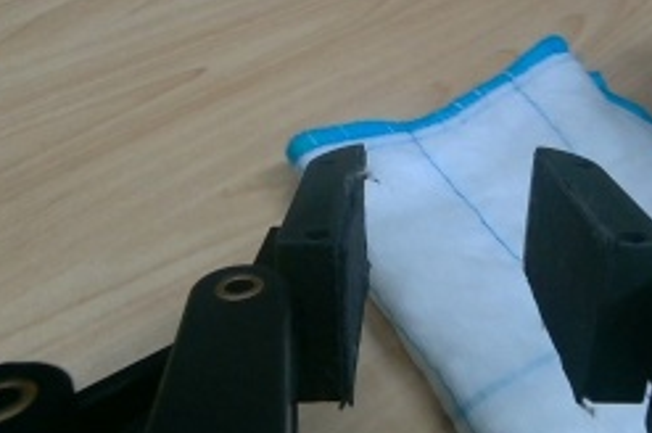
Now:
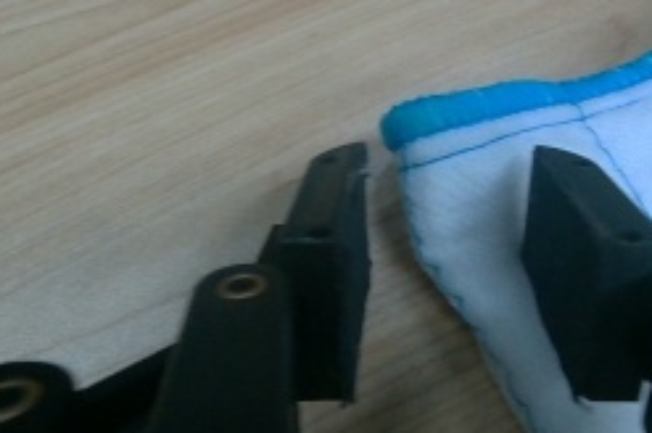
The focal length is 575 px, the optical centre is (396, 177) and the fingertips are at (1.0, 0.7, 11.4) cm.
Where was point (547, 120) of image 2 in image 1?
[391, 140]
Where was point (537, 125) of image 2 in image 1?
[384, 143]
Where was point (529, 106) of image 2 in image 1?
[377, 133]
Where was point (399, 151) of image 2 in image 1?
[299, 168]
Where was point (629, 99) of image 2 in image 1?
[444, 126]
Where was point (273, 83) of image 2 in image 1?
[219, 139]
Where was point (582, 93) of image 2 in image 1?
[413, 126]
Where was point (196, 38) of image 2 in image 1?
[168, 115]
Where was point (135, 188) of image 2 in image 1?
[138, 205]
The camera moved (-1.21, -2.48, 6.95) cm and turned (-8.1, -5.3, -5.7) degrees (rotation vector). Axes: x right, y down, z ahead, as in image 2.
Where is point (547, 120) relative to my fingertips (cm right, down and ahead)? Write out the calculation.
Match in image 1: (391, 140)
Lens distortion: small
With the camera's turn undone = (391, 140) rotated by (8.1, 5.3, 5.7) degrees = (453, 59)
Parallax in x = 453 - 547 = -94 px
Pixels from centre = 453 - 396 = 57 px
Depth = (focal length * move right - pixels from centre * move ahead) / parallax = (575 * (-1.21) - 57 * 6.95) / (-94) = (-695.75 - 396.15) / (-94) = -1091.9 / (-94) = 11.6 cm
Right of the camera = (x - centre x) * depth / focal length = (547 - 396) * 11.6 / 575 = 3.0 cm
Down from the camera = (y - centre y) * depth / focal length = (120 - 177) * 11.6 / 575 = -1.1 cm
Offset = (right, down, depth) - fingertips = (3.0, -1.1, 11.6) - (1.0, 0.7, 11.4) = (2.0, -1.8, 0.2) cm
Would closing now pinch that exact spot? maybe
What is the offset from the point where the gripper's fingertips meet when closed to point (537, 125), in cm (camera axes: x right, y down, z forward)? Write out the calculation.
Match in image 1: (384, 143)
Lens distortion: small
With the camera's turn undone = (384, 143) rotated by (8.1, 5.3, 5.7) degrees = (445, 62)
Parallax in x = 445 - 537 = -92 px
Pixels from centre = 445 - 396 = 49 px
Depth = (focal length * move right - pixels from centre * move ahead) / parallax = (575 * (-1.21) - 49 * 6.95) / (-92) = (-695.75 - 340.55) / (-92) = -1036.3 / (-92) = 11.3 cm
Right of the camera = (x - centre x) * depth / focal length = (537 - 396) * 11.3 / 575 = 2.8 cm
Down from the camera = (y - centre y) * depth / focal length = (125 - 177) * 11.3 / 575 = -1.0 cm
Offset = (right, down, depth) - fingertips = (2.8, -1.0, 11.3) - (1.0, 0.7, 11.4) = (1.8, -1.7, -0.1) cm
Would closing now pinch that exact spot? maybe
